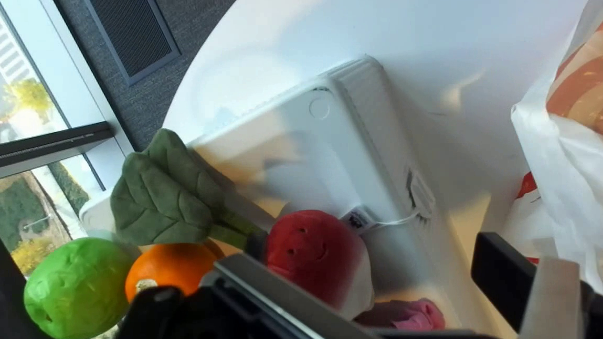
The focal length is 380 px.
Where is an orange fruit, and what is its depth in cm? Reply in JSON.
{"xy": [175, 264], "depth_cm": 28.0}
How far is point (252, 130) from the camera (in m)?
0.270
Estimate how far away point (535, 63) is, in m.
0.345
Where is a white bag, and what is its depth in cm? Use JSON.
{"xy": [576, 211], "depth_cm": 19.5}
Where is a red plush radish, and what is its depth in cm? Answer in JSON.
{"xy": [317, 256], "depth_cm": 23.1}
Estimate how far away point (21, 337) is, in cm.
94.1
